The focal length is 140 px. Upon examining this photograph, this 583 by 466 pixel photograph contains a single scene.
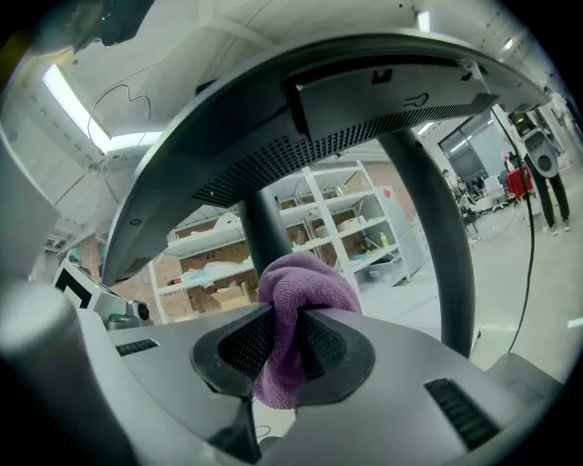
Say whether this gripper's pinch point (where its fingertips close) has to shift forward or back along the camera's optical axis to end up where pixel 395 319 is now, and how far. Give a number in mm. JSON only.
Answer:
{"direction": "forward", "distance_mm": 518}

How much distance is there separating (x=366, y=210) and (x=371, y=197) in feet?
0.861

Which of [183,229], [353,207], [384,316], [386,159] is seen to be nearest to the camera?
[384,316]

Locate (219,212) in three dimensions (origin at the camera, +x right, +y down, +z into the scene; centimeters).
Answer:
(-99.5, -32.2, 185.8)

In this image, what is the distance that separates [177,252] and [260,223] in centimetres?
186.2

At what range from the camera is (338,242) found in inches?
59.17

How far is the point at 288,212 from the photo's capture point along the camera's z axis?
58.63 inches

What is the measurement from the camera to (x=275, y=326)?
9.8 cm

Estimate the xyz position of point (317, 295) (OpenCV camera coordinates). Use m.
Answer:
(0.022, 0.046, 0.098)

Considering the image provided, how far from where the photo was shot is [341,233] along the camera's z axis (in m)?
1.548

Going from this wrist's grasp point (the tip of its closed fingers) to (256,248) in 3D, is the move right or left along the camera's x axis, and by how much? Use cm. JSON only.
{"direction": "left", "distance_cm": 3.1}

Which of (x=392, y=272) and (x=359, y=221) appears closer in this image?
(x=392, y=272)

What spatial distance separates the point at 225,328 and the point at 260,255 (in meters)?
0.097

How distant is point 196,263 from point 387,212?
2.950 meters

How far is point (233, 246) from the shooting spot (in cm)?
190.7

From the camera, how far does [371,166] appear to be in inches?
120.76

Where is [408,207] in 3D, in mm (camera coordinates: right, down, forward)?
(3194, -743, 2977)

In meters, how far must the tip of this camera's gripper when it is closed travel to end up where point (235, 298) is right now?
1.268

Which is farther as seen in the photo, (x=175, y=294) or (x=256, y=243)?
(x=175, y=294)

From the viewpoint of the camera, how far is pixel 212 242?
1609 mm

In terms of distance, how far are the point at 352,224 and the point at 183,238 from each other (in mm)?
2112

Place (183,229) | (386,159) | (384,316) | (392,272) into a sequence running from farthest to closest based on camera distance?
(386,159) → (183,229) → (392,272) → (384,316)

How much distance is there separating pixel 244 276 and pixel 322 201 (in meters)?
1.433

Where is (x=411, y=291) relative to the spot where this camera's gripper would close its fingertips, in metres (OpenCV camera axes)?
(0.965, 0.393, 0.720)

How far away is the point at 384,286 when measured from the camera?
157.9 centimetres

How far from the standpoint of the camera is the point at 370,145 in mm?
2845

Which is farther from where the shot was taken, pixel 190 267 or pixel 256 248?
pixel 190 267
